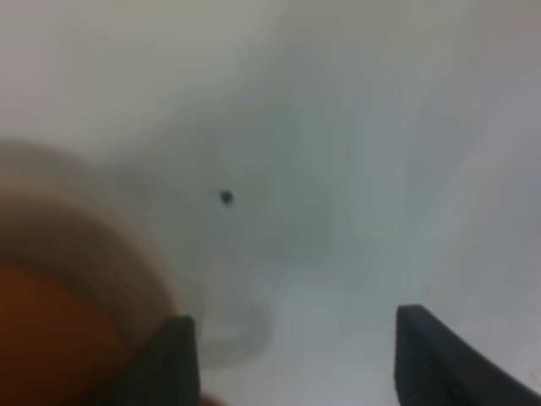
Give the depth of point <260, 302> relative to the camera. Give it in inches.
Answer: 6.2in or so.
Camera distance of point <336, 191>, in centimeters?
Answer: Somewhere near 15.3cm.
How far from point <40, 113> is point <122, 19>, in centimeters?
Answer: I get 3.3cm.
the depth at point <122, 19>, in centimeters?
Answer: Depth: 13.4cm.
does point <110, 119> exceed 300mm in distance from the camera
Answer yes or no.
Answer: no
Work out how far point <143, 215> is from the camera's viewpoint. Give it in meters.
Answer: It's 0.147m away.
